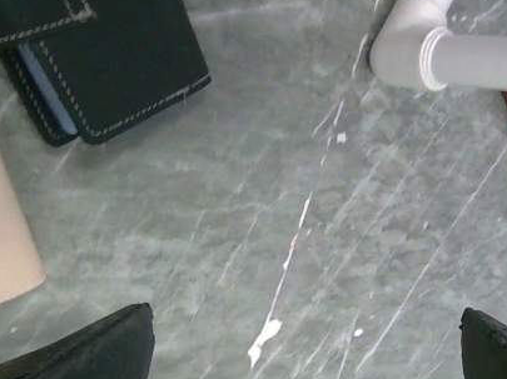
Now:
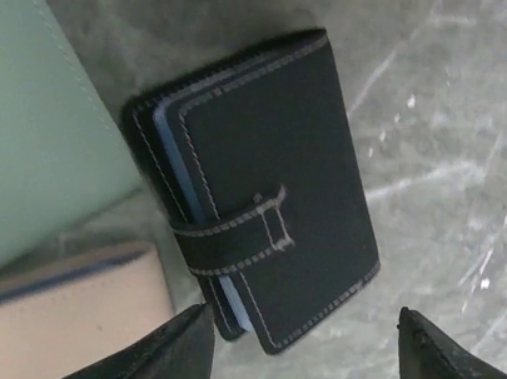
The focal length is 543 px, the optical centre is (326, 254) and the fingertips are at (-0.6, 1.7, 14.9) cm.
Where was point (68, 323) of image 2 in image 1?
out of view
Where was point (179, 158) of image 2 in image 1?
out of view
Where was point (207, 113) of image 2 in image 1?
out of view
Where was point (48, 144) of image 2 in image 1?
out of view
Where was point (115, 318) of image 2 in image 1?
out of view
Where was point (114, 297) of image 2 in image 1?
out of view
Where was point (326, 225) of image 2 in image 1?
[135, 16]
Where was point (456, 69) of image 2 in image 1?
out of view
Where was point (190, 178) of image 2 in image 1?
out of view
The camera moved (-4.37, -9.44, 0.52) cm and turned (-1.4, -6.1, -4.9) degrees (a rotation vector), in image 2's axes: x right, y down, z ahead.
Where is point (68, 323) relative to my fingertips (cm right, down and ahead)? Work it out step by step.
Match in image 1: out of view, so can't triangulate
Depth ≈ 17.1 cm
Right of the camera = (x - centre x) * depth / focal length = (68 - 326) * 17.1 / 543 = -8.1 cm
Down from the camera = (y - centre y) * depth / focal length = (323 - 254) * 17.1 / 543 = 2.2 cm
From the fingertips = (right, down, depth) - fingertips = (-8.1, 2.2, 17.1) - (-0.6, 1.7, 14.9) = (-7.5, 0.5, 2.2) cm
Between the fingers? no
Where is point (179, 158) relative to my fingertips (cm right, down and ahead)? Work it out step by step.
Match in image 1: out of view, so can't triangulate
Depth ≈ 16.6 cm
Right of the camera = (x - centre x) * depth / focal length = (179 - 326) * 16.6 / 543 = -4.5 cm
Down from the camera = (y - centre y) * depth / focal length = (158 - 254) * 16.6 / 543 = -2.9 cm
From the fingertips = (right, down, depth) - fingertips = (-4.5, -2.9, 16.6) - (-0.6, 1.7, 14.9) = (-3.9, -4.6, 1.7) cm
Between the fingers? no
